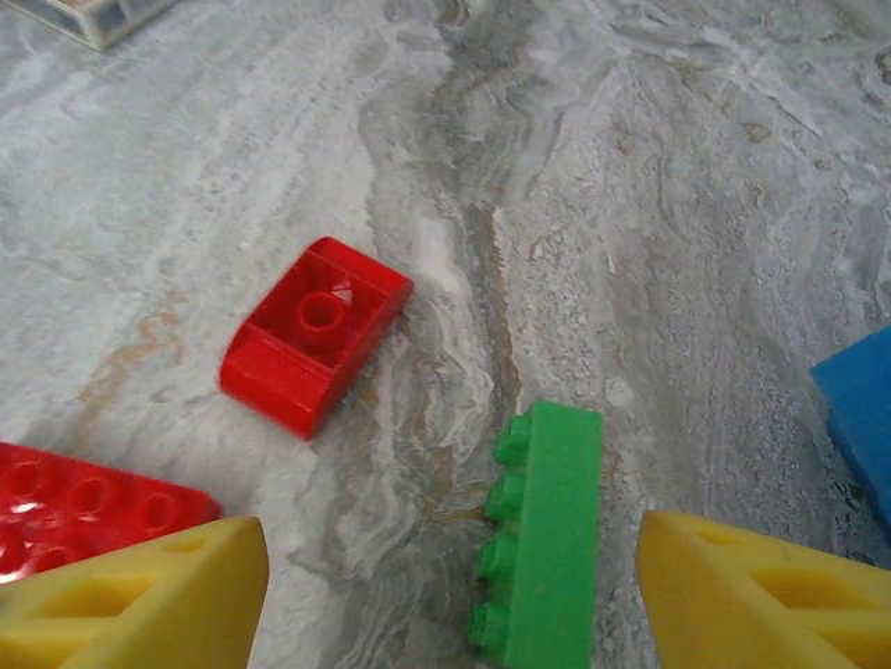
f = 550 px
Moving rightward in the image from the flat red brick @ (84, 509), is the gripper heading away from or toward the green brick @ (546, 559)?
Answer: Toward.
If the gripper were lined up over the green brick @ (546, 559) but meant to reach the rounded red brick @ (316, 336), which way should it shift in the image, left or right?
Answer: Left.
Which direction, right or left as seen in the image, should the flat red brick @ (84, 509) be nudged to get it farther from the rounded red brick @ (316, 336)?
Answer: Left.
